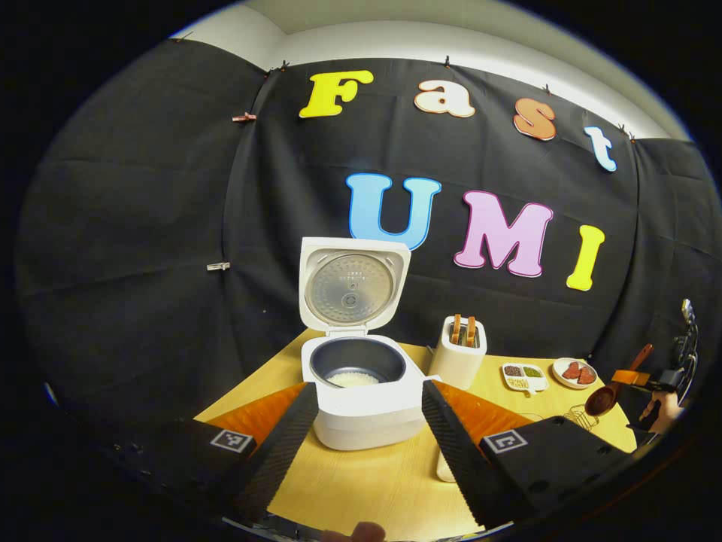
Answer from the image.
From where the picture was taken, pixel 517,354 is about 740 millimetres away.
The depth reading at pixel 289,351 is 719 millimetres.
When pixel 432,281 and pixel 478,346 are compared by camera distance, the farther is pixel 432,281.
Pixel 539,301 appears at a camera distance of 687 millimetres.
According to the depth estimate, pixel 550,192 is 616 millimetres from the camera.
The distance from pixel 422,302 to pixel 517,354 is 464 millimetres.
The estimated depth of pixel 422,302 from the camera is 843 millimetres.
